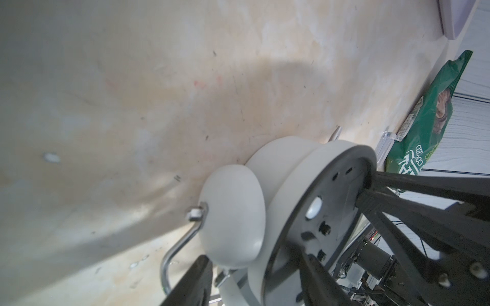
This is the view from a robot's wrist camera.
The lateral shift required before the jaws line up with the bell located at (232,215) is 8 mm left.
Looking through the wrist camera, the vertical separation between the gripper's forward line and the bell located at (232,215) is 34 mm up.
